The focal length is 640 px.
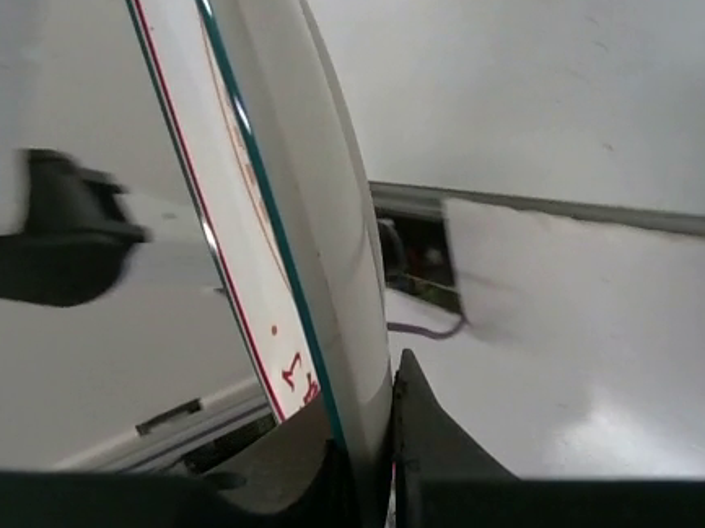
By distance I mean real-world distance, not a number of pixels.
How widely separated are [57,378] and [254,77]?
87.7 centimetres

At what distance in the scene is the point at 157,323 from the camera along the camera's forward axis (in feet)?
3.000

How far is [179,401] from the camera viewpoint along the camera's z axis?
95.3cm

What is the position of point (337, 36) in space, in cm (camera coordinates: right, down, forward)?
(-1.5, -24.2, 69.5)

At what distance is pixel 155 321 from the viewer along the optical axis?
35.92 inches

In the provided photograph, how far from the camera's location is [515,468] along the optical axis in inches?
26.06

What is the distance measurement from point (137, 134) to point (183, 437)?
0.435 m

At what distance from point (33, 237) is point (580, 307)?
0.387 metres

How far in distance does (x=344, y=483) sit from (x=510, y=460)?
24.65 inches

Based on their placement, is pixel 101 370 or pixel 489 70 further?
pixel 101 370

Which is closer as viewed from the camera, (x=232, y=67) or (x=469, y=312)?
(x=232, y=67)

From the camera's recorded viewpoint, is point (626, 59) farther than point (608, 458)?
No

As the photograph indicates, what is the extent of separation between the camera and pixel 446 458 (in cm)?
8.3

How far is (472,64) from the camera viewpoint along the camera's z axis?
51.9 centimetres

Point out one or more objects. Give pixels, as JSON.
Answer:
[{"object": "plate", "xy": [271, 202]}]

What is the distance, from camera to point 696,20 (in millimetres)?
343

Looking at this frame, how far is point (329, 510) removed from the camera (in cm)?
7.6

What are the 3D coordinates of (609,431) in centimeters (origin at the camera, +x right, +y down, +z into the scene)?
(21.5, 13.9, 51.0)
